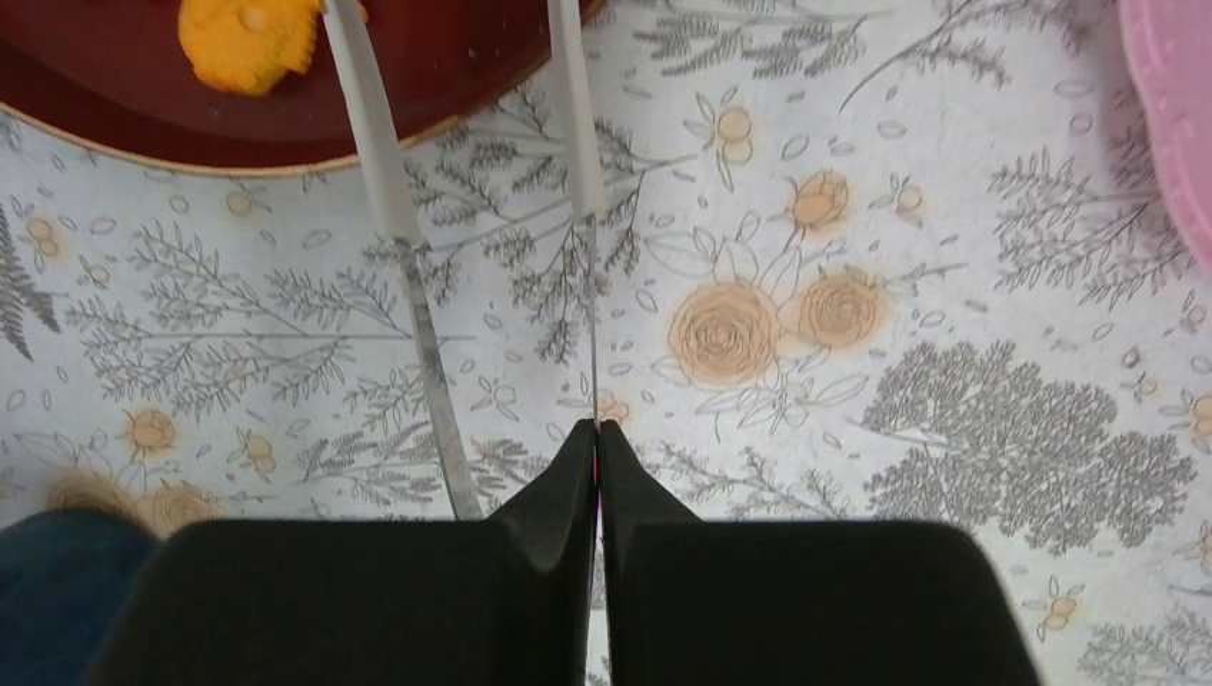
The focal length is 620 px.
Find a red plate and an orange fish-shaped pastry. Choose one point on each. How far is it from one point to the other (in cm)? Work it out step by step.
Red plate: at (99, 82), depth: about 19.4 cm
Orange fish-shaped pastry: at (246, 39), depth: about 18.2 cm
Gap across the image: about 5.5 cm
Depth gap = 19.4 - 18.2 = 1.2 cm
Distance = sqrt(gap across the image^2 + depth gap^2) = sqrt(5.5^2 + 1.2^2) = 5.6 cm
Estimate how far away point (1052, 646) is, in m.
0.259
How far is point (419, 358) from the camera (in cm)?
23.2
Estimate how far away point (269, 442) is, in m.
0.247
